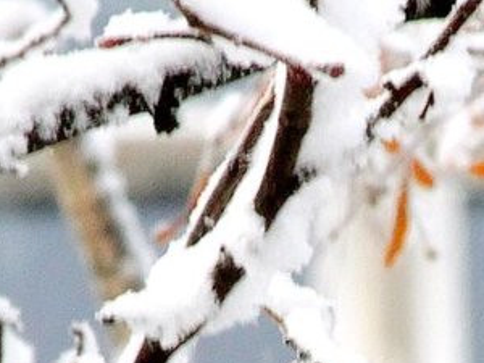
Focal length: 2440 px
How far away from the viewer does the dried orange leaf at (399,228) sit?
~1432 millimetres
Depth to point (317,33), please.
~856 millimetres
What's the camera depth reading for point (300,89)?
~873 millimetres
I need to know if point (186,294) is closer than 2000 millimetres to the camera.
yes
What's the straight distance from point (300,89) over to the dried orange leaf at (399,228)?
~566 millimetres
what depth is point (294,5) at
~865 millimetres
